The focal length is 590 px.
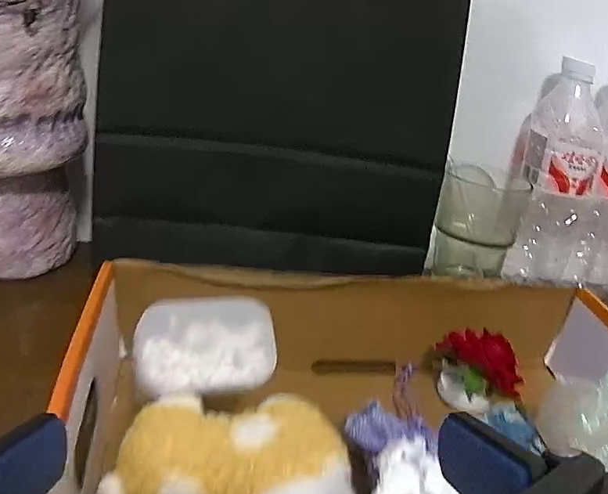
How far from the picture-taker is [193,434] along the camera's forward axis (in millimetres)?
241

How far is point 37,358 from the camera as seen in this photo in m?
0.354

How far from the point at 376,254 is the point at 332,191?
0.197ft

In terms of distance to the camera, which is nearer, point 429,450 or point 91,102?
point 429,450

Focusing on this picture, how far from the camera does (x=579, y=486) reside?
3.17 inches

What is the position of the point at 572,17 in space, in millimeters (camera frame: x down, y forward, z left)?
(-218, 484, -258)

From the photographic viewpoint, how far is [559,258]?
1.765 ft

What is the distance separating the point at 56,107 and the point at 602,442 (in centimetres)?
42.2

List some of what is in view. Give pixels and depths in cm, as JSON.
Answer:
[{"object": "black paper bag", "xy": [281, 79], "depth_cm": 39.2}, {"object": "yellow-and-white plush toy", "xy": [234, 459], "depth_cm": 23.2}, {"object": "red flower", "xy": [484, 361], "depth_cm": 34.4}, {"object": "open cardboard box", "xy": [336, 310], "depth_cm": 37.0}]

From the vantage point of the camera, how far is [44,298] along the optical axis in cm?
42.1

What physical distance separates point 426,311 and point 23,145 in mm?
308

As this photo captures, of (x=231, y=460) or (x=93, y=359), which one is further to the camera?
(x=93, y=359)

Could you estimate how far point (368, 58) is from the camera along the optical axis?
1.268ft

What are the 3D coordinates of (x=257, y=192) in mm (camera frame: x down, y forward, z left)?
(-40, 421, 34)

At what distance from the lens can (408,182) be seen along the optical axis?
41.8 centimetres

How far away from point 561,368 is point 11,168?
43.3cm

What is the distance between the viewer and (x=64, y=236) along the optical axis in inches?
18.31

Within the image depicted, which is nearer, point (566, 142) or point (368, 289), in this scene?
point (368, 289)
